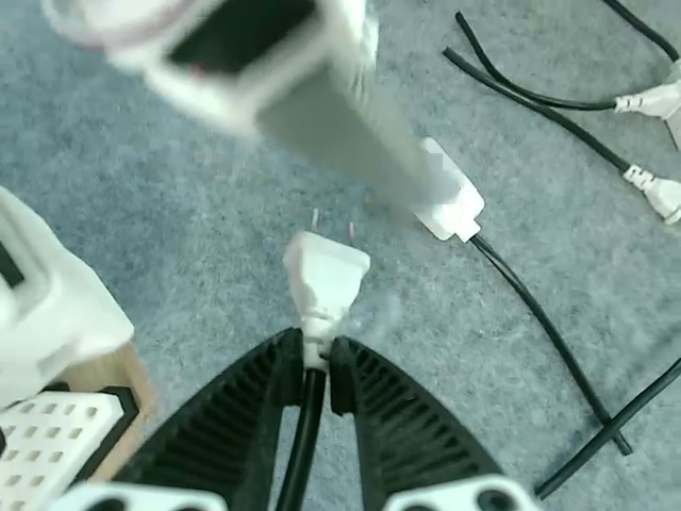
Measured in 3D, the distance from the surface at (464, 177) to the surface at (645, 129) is fourteen centimetres.
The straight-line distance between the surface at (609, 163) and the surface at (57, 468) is thirty-two centimetres.
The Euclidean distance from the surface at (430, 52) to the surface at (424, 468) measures twenty-eight centimetres.
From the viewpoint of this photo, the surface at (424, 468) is eight centimetres away.
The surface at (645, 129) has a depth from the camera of thirty centimetres.
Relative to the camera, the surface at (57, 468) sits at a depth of eighteen centimetres.
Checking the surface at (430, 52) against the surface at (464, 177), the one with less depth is the surface at (464, 177).
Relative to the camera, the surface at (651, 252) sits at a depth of twenty-seven centimetres.
